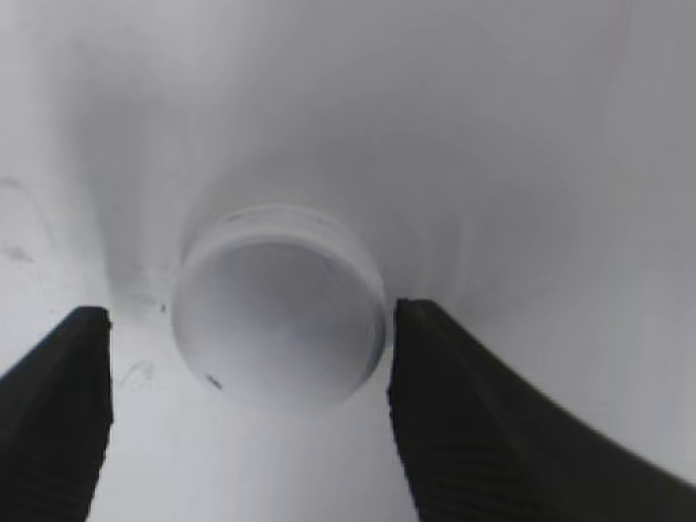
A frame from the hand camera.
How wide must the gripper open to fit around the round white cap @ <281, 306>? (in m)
0.036 m
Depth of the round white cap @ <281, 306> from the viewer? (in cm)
10.7 cm
